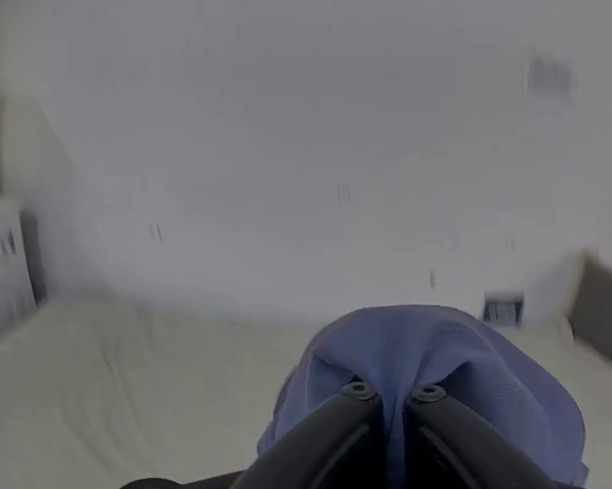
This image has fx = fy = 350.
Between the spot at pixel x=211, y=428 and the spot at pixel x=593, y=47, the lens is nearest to the spot at pixel x=211, y=428.
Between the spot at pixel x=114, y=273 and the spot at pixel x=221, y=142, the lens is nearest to the spot at pixel x=221, y=142.
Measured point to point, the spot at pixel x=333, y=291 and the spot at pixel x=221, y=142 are 60 cm apart.
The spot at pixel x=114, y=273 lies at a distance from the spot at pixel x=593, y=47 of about 200 cm.
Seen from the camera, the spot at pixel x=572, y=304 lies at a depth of 103 cm.
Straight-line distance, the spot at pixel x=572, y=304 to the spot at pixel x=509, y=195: 52 cm.
